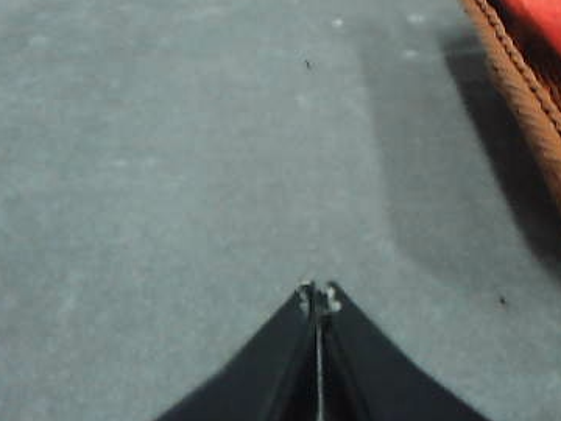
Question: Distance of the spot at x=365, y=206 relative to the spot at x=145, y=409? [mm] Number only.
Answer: 151

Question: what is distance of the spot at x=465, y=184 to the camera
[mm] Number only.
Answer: 374

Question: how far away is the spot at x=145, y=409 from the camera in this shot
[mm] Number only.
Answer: 267

